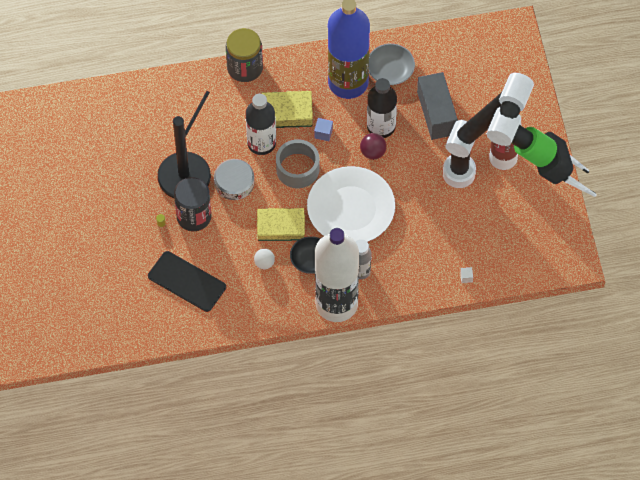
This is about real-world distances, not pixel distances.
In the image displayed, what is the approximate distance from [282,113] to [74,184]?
0.467m

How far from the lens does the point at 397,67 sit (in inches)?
223.99

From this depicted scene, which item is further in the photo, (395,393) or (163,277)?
(395,393)

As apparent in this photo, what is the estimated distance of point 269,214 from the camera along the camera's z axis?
550.1cm

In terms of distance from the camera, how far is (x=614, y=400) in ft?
20.375

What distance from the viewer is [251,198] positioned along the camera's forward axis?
18.208 ft

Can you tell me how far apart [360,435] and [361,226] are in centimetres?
82.0

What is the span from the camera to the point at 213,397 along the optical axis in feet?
20.403

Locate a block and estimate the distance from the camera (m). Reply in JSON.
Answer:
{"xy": [323, 129], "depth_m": 5.588}

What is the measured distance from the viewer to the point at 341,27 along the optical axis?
543.6 cm

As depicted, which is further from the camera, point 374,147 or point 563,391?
point 563,391

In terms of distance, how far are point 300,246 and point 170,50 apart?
4.309 feet

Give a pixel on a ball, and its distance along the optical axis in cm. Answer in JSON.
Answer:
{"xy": [373, 146], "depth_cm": 554.4}

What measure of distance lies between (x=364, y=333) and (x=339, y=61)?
3.195 feet

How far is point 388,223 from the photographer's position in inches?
216.53

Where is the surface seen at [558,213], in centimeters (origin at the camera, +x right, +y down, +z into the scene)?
(50.2, -5.6, 553.0)

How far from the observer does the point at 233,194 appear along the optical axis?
217.33 inches

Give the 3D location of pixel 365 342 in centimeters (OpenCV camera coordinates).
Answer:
(10.9, 24.5, 628.2)
